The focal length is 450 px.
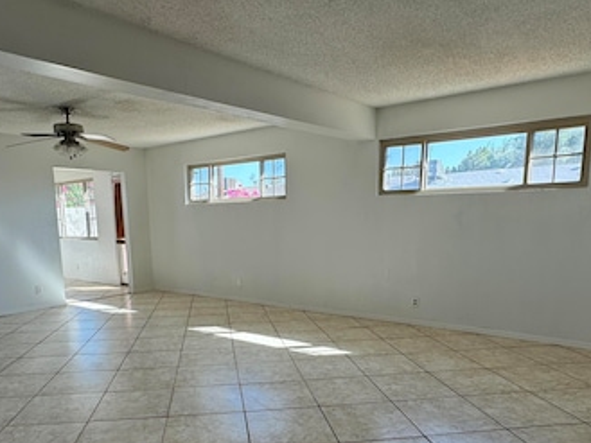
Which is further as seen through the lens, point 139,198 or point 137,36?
point 139,198

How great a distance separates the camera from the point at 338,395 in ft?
10.3

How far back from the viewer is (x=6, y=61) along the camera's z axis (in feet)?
8.04

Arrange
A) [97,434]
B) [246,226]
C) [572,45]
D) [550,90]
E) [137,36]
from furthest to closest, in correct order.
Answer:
[246,226] → [550,90] → [572,45] → [137,36] → [97,434]

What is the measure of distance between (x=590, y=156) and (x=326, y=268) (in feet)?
9.70

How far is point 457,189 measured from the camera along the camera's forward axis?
507 cm

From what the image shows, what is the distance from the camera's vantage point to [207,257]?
23.2 feet

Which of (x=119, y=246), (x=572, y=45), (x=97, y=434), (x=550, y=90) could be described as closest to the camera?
(x=97, y=434)

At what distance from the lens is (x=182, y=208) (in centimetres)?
731

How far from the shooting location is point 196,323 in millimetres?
5359

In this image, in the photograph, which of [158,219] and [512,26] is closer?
[512,26]

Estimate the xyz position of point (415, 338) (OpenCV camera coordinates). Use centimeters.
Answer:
(124, 127, 470)

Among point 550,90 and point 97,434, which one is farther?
point 550,90

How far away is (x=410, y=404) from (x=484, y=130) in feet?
10.1

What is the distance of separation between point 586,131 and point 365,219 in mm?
2253

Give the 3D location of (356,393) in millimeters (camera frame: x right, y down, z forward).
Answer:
(434, 1295, 3181)

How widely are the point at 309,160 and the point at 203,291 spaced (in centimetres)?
279

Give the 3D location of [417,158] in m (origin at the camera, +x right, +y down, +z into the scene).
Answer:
(1.32, -0.63, 5.35)

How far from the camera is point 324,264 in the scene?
5.95 m

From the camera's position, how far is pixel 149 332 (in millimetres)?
4920

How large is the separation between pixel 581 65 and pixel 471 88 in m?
0.91

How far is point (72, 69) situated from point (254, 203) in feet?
13.3

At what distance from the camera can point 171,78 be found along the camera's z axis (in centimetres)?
315
